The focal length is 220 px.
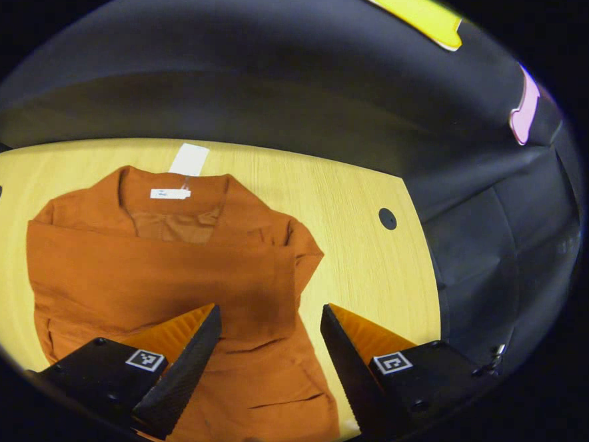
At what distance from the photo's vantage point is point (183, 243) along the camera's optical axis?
225 mm

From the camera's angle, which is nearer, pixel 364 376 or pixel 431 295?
pixel 364 376

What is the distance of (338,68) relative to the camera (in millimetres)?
171

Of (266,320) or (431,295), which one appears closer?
(266,320)

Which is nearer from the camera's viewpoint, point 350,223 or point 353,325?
point 353,325

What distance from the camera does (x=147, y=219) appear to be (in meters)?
0.22

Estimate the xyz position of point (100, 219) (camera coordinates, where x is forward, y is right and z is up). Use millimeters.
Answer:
(179, -235, 5)

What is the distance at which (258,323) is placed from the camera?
21.8 centimetres

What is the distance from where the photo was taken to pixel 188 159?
0.27m

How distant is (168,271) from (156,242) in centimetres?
4.1

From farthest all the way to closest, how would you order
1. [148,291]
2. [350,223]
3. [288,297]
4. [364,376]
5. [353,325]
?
[350,223], [288,297], [148,291], [353,325], [364,376]

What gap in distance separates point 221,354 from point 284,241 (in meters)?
0.18

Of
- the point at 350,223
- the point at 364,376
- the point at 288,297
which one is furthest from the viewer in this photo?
the point at 350,223

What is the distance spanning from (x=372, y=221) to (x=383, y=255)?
7.4 centimetres

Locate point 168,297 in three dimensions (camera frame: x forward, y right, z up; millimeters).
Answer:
(188, -135, -95)

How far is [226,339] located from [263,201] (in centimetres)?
21.4

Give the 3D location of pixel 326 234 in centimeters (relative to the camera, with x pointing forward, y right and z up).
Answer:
(32.4, 4.9, -2.3)

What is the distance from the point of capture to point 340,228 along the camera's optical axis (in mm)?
341

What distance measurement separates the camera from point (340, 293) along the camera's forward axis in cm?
29.3

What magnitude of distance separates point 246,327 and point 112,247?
7.45 inches

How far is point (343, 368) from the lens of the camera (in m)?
0.09

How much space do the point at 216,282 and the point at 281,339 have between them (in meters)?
0.11

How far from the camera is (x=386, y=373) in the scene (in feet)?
0.18
